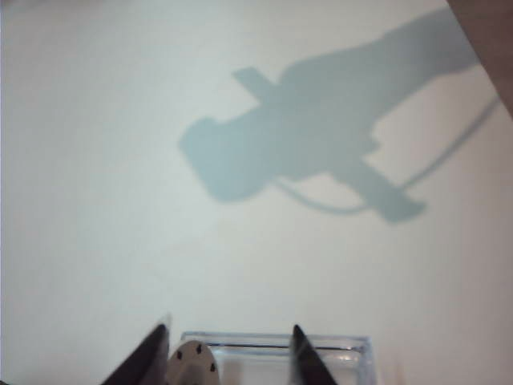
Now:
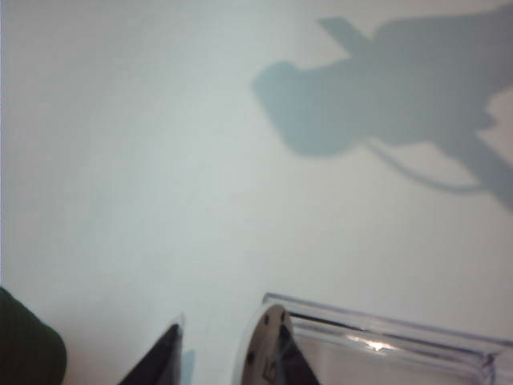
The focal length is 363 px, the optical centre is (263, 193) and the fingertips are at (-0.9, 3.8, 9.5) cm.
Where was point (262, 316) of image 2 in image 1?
[175, 352]
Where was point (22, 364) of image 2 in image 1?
out of view
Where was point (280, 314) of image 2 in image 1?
[194, 348]
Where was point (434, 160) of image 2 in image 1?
[331, 189]
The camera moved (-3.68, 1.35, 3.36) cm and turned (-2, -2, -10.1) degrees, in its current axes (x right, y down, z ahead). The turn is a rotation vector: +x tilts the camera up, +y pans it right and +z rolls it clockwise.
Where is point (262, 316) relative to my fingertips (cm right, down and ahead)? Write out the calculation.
Same point in image 1: (175, 352)
Lens distortion: small
Corrected for the turn = (175, 352) rotated by (2, 2, 10.1) degrees = (165, 320)
Disparity in x = 165 - 262 = -97 px
Pixels from centre = 165 - 263 = -98 px
Depth = (focal length * move right - pixels from centre * move ahead) / disparity = (363 * (-3.68) - (-98) * 3.36) / (-97) = (-1335.84 - (-329.28)) / (-97) = -1006.56 / (-97) = 10.4 cm
Right of the camera = (x - centre x) * depth / focal length = (262 - 263) * 10.4 / 363 = 0.0 cm
Down from the camera = (y - centre y) * depth / focal length = (316 - 193) * 10.4 / 363 = 3.5 cm
From the fingertips = (right, down, depth) - fingertips = (0.0, 3.5, 10.4) - (-0.9, 3.8, 9.5) = (0.9, -0.3, 0.9) cm
Between the fingers? maybe
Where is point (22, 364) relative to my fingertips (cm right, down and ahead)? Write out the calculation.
Same point in image 1: out of view, so can't triangulate
Depth: about 11.0 cm
Right of the camera = (x - centre x) * depth / focal length = (22 - 263) * 11.0 / 363 = -7.3 cm
Down from the camera = (y - centre y) * depth / focal length = (364 - 193) * 11.0 / 363 = 5.2 cm
From the fingertips = (right, down, depth) - fingertips = (-7.3, 5.2, 11.0) - (-0.9, 3.8, 9.5) = (-6.4, 1.4, 1.5) cm
Between the fingers? no
